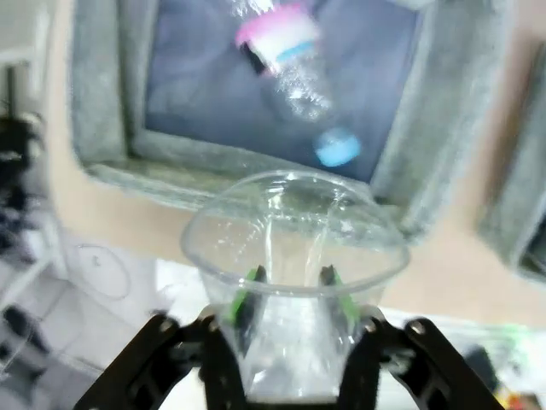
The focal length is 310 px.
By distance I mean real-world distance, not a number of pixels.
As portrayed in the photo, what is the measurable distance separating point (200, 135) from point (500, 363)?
85.4 cm

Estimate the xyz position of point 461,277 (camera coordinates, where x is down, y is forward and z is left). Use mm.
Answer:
(78, 309, -215)

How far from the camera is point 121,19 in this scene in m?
0.192

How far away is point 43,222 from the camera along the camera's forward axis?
1442 mm

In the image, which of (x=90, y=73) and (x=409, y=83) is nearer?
(x=90, y=73)

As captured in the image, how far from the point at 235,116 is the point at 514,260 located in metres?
0.269

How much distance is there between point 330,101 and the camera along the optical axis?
20.0 centimetres

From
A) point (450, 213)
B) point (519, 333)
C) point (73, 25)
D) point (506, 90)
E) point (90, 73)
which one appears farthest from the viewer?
point (519, 333)

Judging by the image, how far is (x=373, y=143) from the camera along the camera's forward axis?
0.247 metres

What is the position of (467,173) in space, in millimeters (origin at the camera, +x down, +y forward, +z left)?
(-34, 256, -183)

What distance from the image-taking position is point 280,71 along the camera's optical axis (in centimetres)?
18.5

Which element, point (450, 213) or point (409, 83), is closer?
point (409, 83)

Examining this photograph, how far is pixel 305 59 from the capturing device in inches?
7.24

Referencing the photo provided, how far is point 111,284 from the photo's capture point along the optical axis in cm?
162.1

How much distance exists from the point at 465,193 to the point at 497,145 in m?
0.059

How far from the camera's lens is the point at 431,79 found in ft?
0.683

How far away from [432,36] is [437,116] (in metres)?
0.069

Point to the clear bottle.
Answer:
[294, 256]
